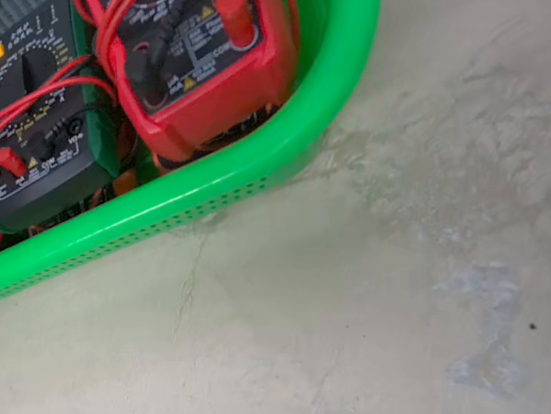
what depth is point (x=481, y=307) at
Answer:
23.9 centimeters.
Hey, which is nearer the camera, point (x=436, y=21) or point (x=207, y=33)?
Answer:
Point (x=207, y=33).
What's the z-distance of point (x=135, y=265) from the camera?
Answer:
29.5 centimeters.
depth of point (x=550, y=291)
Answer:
23.5 centimeters.
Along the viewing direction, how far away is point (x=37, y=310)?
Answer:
30.6 centimeters.
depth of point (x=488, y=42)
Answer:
27.8 centimeters.
